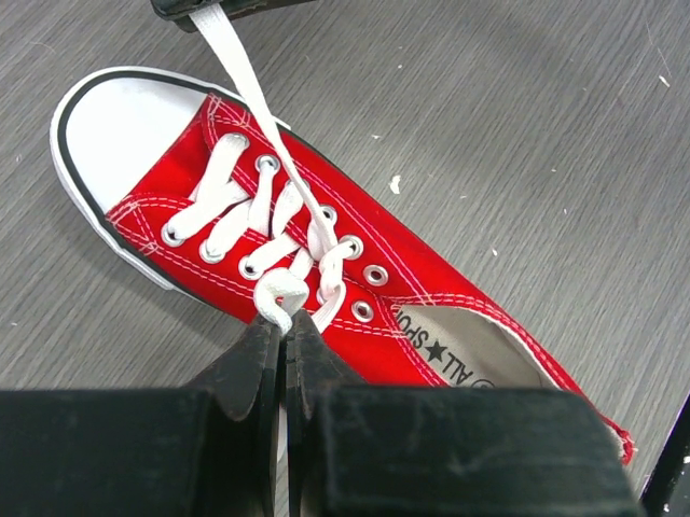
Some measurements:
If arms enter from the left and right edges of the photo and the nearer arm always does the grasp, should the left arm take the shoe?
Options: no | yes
yes
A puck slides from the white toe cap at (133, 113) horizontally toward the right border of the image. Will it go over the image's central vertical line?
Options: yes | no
yes
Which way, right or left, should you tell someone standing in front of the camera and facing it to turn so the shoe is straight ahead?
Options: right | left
right
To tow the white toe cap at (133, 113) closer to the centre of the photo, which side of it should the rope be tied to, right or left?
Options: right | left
right
